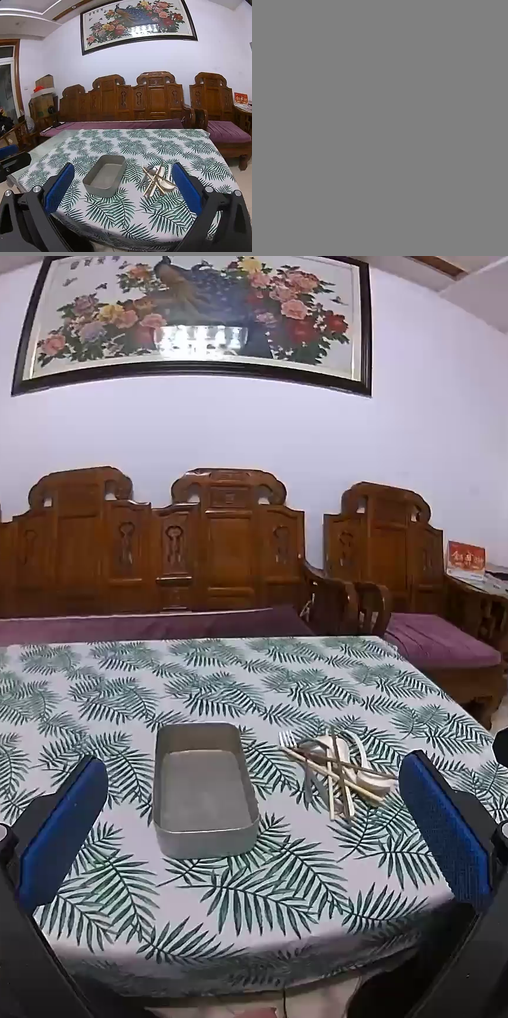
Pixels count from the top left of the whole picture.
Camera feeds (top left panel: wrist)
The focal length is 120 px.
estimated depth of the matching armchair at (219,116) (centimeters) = 125
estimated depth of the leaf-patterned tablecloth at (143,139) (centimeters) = 80
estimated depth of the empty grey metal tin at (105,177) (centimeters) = 48
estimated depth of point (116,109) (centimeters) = 170
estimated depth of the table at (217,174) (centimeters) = 37
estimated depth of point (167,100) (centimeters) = 148
